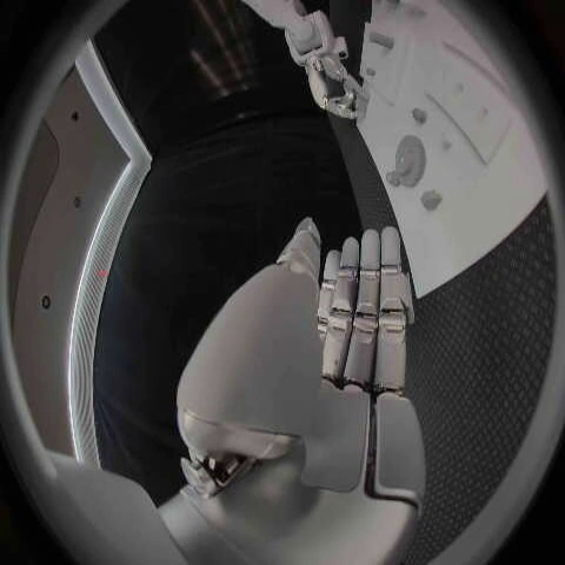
> Say which is more distant from the camera: the surface at (234, 248) or the surface at (426, 331).
The surface at (234, 248)
> Roughly how far is the surface at (234, 248) from the surface at (221, 111) in the actual scene (mm)?
About 1165 millimetres
> What's the depth to the surface at (221, 111) (mm)?
About 1054 millimetres
> Distance from camera to the surface at (386, 139): does it exceed 100 millimetres? Reply YES or NO.
YES
> Is the surface at (171, 311) less than 500 millimetres from the camera? Reply YES or NO.
NO
> So how far is the surface at (298, 157) from the surface at (198, 205) (mm)?
About 723 millimetres
> Along the viewing direction, how far away is the surface at (298, 157) (mm)?
About 969 millimetres
> Say the depth of the surface at (198, 205). (in mm)
About 932 millimetres
